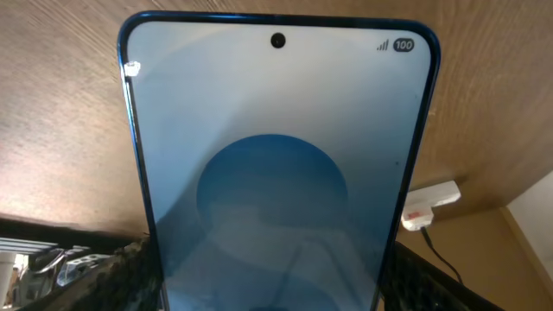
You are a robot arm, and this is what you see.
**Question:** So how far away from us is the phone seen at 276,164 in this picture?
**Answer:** 0.08 m.

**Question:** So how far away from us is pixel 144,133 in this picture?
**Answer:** 0.07 m.

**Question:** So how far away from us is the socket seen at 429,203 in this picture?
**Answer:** 0.48 m.

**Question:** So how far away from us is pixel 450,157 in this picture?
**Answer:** 0.38 m.

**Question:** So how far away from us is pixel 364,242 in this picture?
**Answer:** 0.09 m.

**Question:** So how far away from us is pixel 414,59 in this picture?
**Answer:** 0.06 m.

